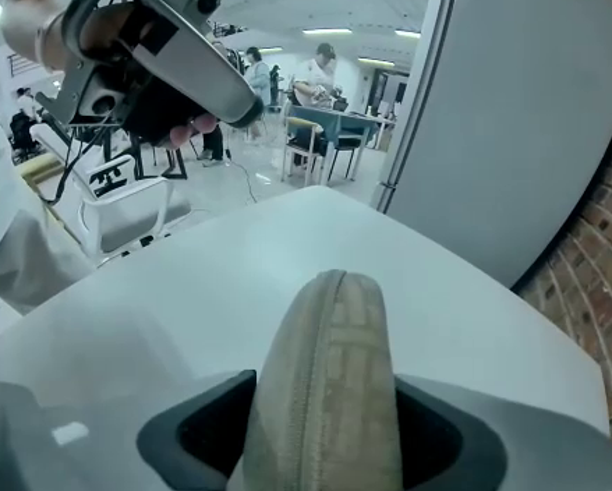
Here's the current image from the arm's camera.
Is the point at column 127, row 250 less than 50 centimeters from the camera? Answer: No.
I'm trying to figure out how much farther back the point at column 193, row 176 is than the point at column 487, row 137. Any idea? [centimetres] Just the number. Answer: 188
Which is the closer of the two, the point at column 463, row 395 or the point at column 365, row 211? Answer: point at column 463, row 395
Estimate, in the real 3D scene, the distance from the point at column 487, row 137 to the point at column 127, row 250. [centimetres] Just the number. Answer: 132
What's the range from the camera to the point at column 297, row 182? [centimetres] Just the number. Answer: 245
